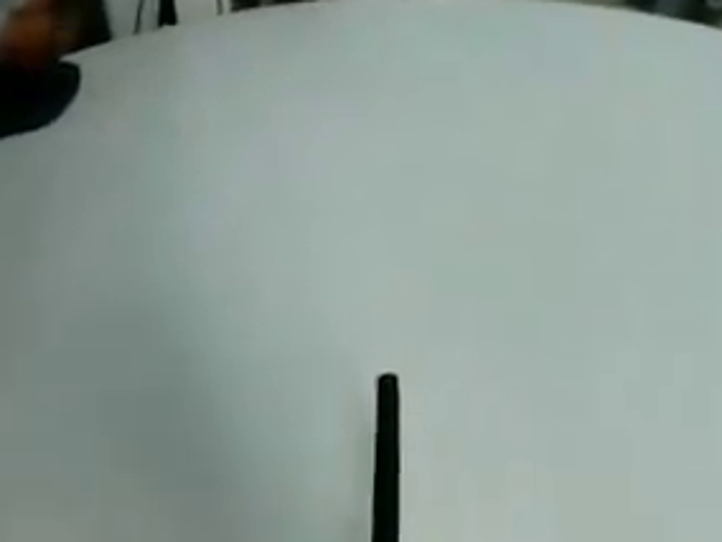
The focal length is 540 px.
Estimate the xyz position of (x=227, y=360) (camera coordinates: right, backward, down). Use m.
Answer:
(-0.043, -0.169, 0.028)

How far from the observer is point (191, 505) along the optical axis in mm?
136

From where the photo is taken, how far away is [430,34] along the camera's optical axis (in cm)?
35.2

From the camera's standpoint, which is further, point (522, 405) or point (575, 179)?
point (575, 179)

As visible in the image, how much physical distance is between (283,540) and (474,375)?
0.079 metres

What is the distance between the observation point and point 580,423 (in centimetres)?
15.7

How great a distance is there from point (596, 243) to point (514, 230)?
3.7 centimetres

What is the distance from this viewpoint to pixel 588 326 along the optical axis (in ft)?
0.603

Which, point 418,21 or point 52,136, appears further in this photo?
point 418,21

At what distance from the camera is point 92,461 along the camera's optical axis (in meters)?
0.143

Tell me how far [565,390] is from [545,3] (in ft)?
1.318

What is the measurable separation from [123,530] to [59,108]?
0.254 metres

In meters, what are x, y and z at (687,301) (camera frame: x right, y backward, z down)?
(0.137, -0.196, 0.007)

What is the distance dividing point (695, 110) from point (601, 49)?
90 millimetres

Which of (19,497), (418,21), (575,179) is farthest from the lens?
(418,21)

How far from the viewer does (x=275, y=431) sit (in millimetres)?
153

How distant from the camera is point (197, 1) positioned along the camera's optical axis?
4.899 feet

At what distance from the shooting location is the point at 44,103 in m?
0.269

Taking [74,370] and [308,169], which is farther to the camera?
[308,169]

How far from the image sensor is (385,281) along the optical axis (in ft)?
0.636

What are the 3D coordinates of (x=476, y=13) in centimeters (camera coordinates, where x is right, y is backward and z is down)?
(9.0, -38.9, -20.9)

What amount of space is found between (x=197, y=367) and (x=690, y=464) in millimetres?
168

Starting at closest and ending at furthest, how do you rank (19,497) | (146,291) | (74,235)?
(19,497) < (146,291) < (74,235)
